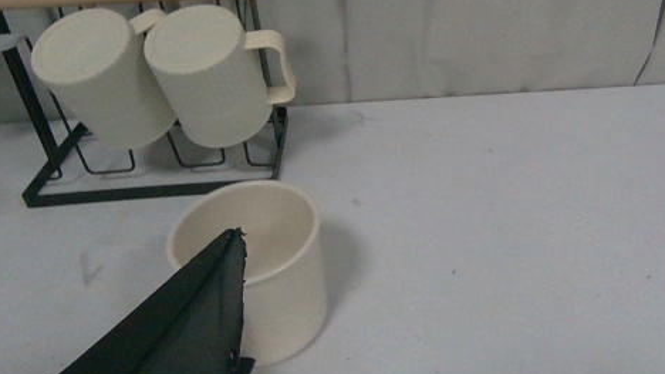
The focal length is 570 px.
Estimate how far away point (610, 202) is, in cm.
50.4
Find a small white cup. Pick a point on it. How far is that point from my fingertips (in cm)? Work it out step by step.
Where the fingertips would meet: pixel (451, 232), depth ≈ 10.0 cm
Small white cup: pixel (88, 56), depth ≈ 42.5 cm
Ahead = object depth − fingertip depth = 42.5 − 10.0 = 32.5 cm
Right of the fingertips ≈ -24.9 cm
Down from the fingertips ≈ -5.9 cm
Total distance = √(ahead² + right² + down²) = √(32.5² + (-24.9)² + (-5.9)²) = 41.4 cm
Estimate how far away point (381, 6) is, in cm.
57.3
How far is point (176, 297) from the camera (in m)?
0.079
